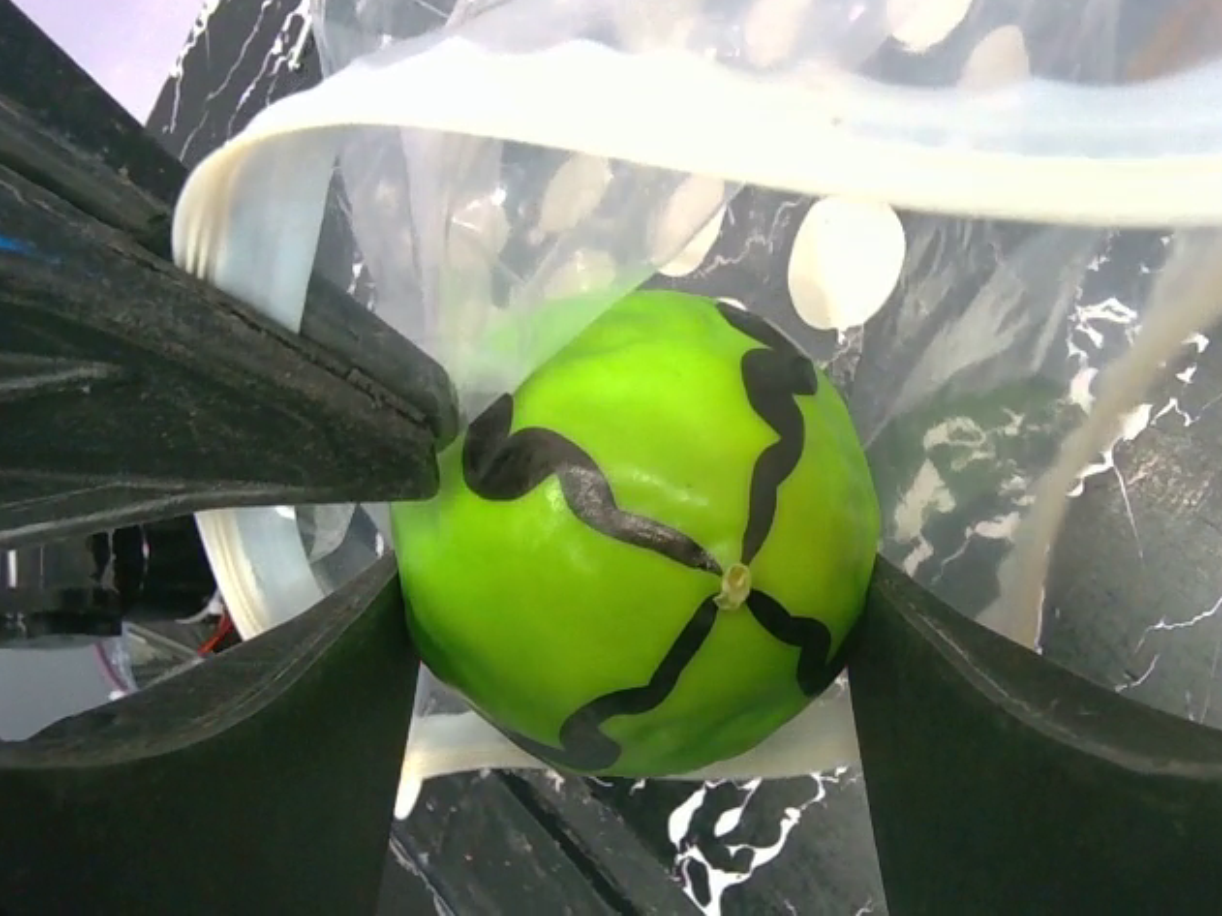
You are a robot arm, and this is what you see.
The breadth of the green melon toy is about 0.069 meters.
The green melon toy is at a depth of 0.105 meters.
